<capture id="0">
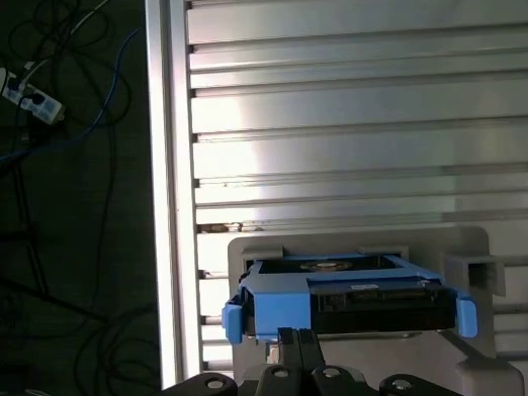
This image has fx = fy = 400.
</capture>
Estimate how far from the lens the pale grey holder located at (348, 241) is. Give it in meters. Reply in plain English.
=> The camera is 0.3 m from the pale grey holder located at (348, 241).
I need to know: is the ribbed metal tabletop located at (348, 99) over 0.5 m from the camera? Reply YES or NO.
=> NO
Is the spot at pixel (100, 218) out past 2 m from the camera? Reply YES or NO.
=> NO
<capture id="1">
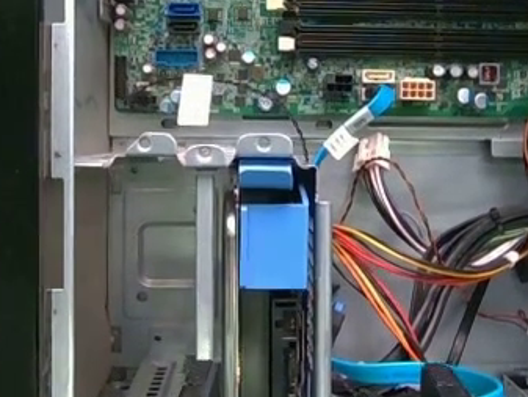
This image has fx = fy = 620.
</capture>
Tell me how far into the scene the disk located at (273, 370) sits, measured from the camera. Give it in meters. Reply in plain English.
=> 0.2 m or so.
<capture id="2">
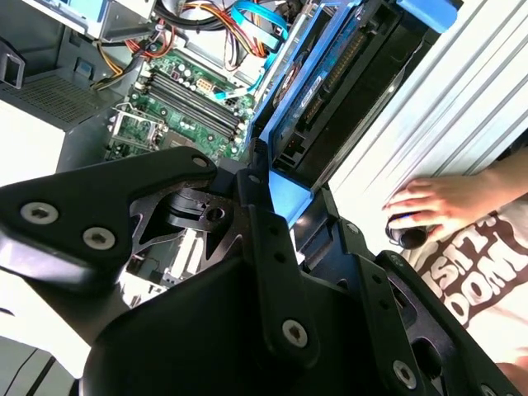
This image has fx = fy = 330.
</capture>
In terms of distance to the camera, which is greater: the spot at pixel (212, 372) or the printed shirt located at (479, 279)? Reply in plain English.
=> The printed shirt located at (479, 279) is the more distant one.
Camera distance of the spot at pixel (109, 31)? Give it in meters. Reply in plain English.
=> It's 0.3 m away.
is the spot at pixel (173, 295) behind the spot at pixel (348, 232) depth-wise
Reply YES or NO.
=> NO
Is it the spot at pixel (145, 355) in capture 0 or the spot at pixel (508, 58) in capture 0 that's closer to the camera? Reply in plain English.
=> Going with the spot at pixel (508, 58) in capture 0.
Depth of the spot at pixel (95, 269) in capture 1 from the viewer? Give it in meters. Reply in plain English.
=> Estimated at 0.3 m.
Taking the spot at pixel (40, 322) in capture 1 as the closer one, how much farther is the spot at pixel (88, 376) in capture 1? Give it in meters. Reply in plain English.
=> My estimate is 0.1 m.
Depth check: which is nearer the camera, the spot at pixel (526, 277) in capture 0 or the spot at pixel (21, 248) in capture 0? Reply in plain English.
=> Should be the spot at pixel (526, 277) in capture 0.
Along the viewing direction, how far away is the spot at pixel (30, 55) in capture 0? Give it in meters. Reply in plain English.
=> That's 1.2 m.
